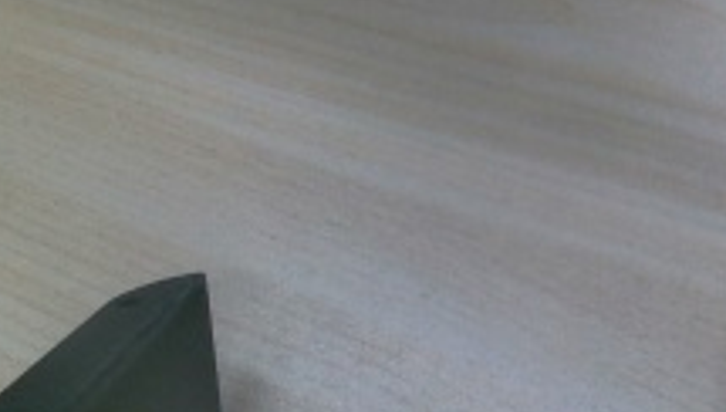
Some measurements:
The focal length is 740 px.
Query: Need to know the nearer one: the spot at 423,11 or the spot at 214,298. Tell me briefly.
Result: Should be the spot at 214,298.
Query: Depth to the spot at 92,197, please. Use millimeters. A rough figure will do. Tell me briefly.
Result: Depth: 127 mm.
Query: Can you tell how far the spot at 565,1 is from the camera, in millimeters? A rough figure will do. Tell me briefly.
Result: Maybe 143 mm.
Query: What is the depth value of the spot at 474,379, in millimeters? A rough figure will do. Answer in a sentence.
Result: It's about 103 mm away.
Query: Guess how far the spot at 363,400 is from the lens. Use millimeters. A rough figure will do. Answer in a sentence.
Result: The spot at 363,400 sits about 103 mm away.
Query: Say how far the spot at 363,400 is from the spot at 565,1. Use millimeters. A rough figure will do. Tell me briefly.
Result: roughly 87 mm
